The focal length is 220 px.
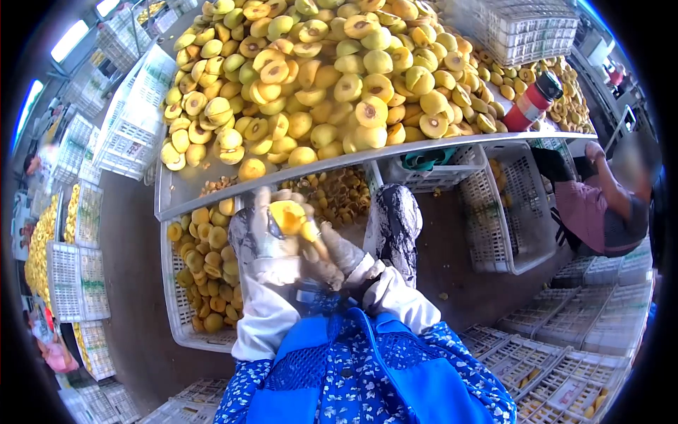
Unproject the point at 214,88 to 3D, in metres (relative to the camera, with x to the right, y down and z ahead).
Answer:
(-0.339, -0.362, 0.446)

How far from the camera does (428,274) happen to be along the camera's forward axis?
81.4 centimetres

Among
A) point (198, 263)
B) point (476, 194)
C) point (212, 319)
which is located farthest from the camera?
point (476, 194)

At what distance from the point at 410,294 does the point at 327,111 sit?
42.9 centimetres

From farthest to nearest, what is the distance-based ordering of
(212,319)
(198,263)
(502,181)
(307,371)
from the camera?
1. (502,181)
2. (212,319)
3. (198,263)
4. (307,371)

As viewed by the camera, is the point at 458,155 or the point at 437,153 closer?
the point at 437,153

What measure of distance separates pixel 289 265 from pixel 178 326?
2.052 feet

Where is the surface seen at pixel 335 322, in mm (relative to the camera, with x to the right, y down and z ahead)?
(-1, 152, 294)

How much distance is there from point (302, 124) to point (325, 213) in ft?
1.016

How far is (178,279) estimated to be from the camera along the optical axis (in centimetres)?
62.3

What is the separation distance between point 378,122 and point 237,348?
49.4 centimetres

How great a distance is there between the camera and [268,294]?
295 mm

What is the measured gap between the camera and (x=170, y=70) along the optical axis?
55.2cm

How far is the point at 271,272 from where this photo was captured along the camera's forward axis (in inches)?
12.09

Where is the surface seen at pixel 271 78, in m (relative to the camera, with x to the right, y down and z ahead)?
(-0.140, -0.304, 0.382)

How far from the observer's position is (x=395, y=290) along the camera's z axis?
13.82 inches

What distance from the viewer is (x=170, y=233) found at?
0.612m

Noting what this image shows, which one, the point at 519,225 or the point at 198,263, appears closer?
the point at 198,263

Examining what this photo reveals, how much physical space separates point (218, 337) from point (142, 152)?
75.0cm

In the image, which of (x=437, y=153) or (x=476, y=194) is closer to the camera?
(x=437, y=153)

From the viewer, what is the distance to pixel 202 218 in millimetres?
592

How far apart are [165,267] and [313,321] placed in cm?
63.7

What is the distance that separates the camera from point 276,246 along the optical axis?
1.021 ft
